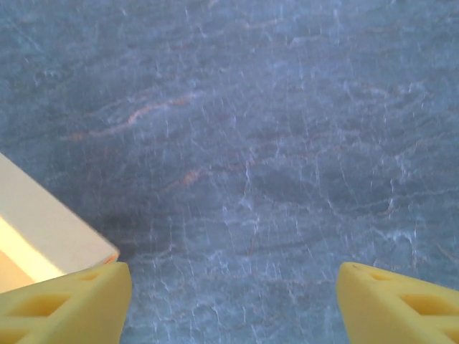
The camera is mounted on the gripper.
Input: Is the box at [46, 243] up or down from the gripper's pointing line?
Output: down
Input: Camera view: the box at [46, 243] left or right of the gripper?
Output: left
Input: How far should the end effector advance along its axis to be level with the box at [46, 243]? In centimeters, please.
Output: about 6 centimeters
